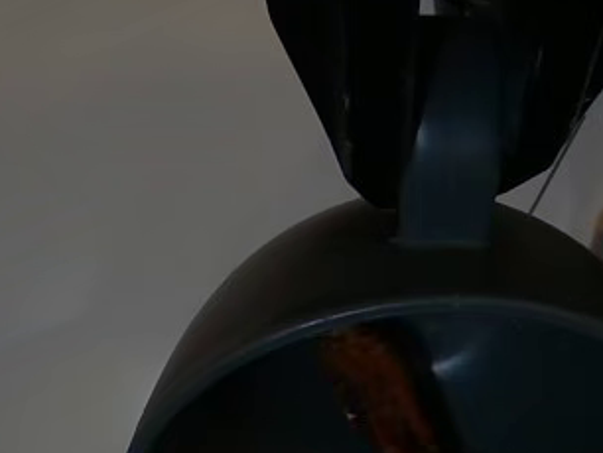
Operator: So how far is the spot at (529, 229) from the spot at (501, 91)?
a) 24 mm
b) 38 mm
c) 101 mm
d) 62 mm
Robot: a
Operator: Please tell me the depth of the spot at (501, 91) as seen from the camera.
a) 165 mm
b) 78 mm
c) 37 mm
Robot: b
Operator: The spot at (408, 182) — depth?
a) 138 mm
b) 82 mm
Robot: b
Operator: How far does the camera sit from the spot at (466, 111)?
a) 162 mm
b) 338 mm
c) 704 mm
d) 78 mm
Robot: d
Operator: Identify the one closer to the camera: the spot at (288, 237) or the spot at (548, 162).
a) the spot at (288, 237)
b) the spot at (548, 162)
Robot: b
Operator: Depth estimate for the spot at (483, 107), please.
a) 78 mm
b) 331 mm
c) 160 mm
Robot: a
